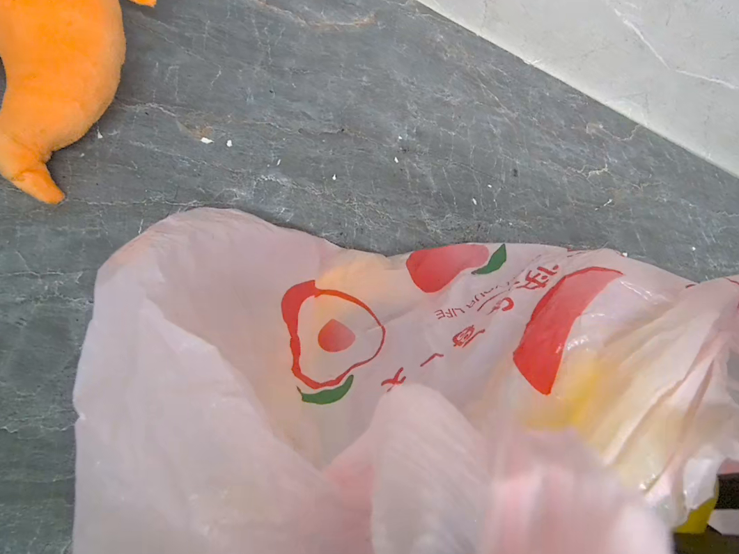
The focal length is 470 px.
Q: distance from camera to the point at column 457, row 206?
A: 37.5 centimetres
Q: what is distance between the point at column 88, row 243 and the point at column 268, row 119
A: 14.3 centimetres
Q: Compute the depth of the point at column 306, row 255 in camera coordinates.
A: 29.3 centimetres
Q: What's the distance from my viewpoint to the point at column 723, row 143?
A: 56.3 centimetres
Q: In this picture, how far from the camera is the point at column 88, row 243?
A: 27.7 centimetres
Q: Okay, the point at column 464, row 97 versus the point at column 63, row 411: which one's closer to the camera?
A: the point at column 63, row 411
